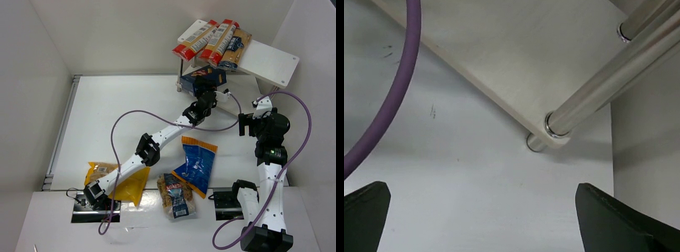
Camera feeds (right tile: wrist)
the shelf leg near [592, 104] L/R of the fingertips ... Right.
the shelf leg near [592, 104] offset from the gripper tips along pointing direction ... 11.9 centimetres.
